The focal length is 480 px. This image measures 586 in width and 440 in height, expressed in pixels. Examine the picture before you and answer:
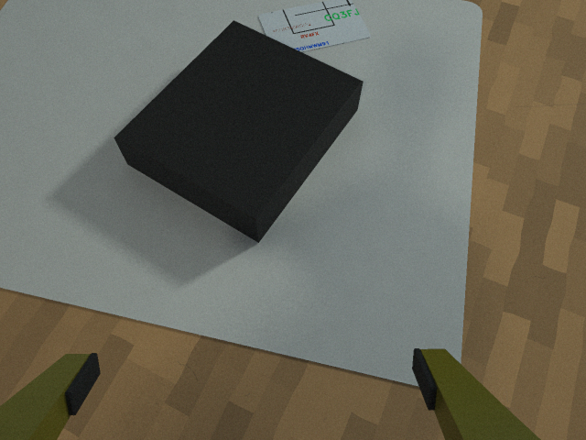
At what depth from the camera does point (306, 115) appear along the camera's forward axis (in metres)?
0.327

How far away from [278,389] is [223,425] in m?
0.036

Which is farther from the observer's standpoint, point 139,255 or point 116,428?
point 139,255

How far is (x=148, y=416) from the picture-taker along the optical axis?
0.879ft

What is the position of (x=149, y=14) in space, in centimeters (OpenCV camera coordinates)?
(-12.5, -18.0, 41.9)

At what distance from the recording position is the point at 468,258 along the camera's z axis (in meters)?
0.316

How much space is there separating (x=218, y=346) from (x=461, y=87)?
0.898 ft

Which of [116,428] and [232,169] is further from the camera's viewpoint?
[232,169]

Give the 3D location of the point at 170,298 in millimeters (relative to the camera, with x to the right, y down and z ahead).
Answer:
(-76, 49, 299)

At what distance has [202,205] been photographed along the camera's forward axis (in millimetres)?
322

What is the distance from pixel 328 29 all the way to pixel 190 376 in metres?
0.301

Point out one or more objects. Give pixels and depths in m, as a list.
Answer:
- card [316,25]: 0.414 m
- box [242,127]: 0.321 m

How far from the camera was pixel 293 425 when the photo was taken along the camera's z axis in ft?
0.876

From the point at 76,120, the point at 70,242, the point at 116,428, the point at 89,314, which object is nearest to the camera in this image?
the point at 116,428

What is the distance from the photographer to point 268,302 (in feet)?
0.980

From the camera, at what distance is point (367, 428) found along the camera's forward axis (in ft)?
0.876

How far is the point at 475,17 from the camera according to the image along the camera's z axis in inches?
16.66

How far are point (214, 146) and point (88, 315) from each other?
0.433ft
